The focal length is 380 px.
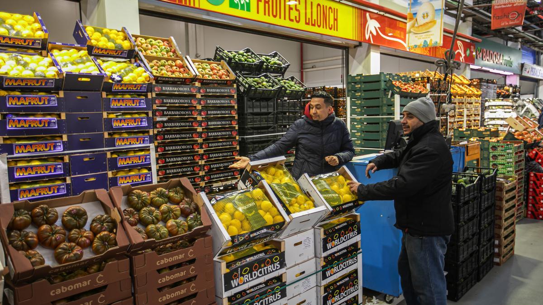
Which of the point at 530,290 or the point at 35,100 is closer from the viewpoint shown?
the point at 35,100

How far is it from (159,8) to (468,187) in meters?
4.96

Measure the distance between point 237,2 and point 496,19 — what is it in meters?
8.45

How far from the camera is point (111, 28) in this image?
5203mm

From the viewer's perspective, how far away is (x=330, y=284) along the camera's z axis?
9.83 ft

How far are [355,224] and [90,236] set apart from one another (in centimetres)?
204

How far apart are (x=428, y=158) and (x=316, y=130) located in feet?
4.46

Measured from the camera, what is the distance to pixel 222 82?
17.7ft

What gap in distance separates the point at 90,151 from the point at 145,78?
1057 millimetres

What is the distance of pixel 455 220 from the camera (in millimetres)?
3969

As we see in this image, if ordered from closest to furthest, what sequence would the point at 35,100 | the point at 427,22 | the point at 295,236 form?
the point at 295,236, the point at 35,100, the point at 427,22

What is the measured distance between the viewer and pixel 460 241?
4.04 meters

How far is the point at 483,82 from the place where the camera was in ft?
49.7

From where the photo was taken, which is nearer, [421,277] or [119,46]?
[421,277]

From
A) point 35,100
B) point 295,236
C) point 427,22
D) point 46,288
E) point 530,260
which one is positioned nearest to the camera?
point 46,288

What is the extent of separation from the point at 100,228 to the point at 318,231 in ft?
4.96

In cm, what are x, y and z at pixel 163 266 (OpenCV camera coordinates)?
(-59, 63, 210)

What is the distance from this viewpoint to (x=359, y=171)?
385cm

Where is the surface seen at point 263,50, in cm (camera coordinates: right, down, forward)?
(-32, -394, 1484)

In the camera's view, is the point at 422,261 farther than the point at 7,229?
Yes

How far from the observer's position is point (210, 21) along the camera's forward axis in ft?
22.3

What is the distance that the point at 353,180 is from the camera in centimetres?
322

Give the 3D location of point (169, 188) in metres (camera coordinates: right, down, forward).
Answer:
(-0.68, 0.24, 2.56)
